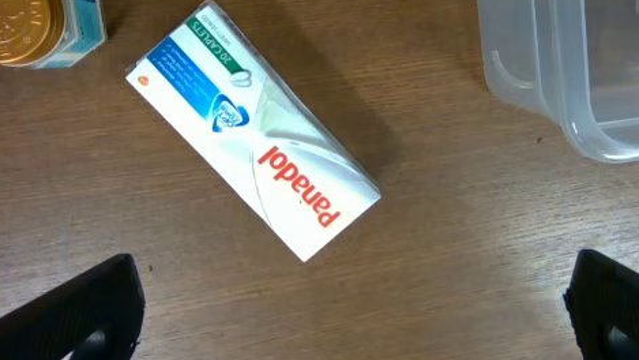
In relation to the white cardboard Panadol box at (211,85), is the gold lid right or left in the image?
A. right B. left
Answer:
B. left
For grasp planning: is the width of the white cardboard Panadol box at (211,85) less than 90 millimetres?
A. Yes B. No
Answer:
A. Yes
On screen, must the gold lid move down or up to reach the white cardboard Panadol box at (211,85)?
A. down B. up
Answer:
A. down
